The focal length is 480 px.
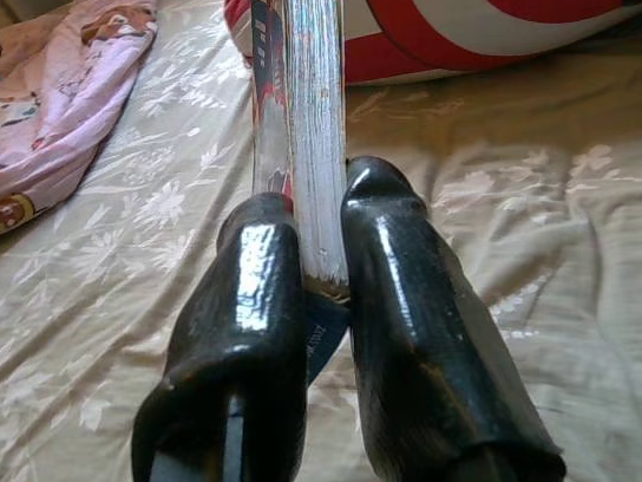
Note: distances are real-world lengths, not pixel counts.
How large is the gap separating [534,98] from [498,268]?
0.800 feet

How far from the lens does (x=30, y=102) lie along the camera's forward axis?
99.4 cm

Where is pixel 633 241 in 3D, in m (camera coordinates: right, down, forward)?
(0.277, 0.001, 0.420)

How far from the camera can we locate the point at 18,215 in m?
0.715

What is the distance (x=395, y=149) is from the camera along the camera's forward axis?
22.95 inches

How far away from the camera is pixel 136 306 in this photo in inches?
21.67

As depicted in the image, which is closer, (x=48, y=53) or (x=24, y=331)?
(x=24, y=331)

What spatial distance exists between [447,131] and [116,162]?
538 mm

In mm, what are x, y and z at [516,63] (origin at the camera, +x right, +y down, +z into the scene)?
(245, -224, 595)

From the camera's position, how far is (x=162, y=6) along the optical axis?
1153mm

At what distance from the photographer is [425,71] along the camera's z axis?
1.979 ft

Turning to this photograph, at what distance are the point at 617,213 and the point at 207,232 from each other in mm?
451

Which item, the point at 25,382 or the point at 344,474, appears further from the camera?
the point at 25,382

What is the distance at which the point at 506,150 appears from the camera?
0.527 meters

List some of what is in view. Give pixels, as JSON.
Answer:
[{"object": "page block", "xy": [315, 130]}]

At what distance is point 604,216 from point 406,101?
0.291 meters

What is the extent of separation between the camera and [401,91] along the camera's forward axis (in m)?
0.644

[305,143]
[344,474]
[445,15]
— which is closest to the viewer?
[305,143]
